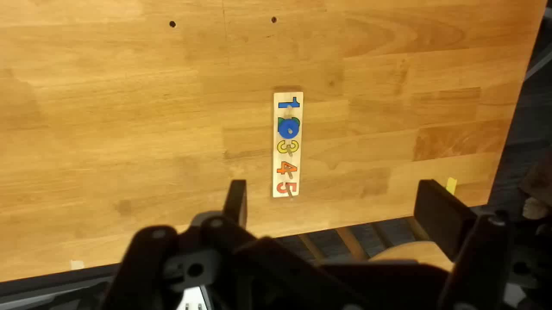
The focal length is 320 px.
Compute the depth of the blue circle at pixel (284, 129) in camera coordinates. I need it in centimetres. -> around 59.7cm
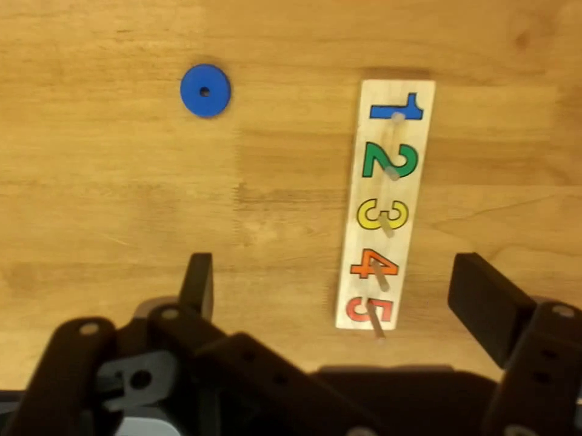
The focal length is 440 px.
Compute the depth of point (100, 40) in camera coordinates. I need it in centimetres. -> around 32.1cm
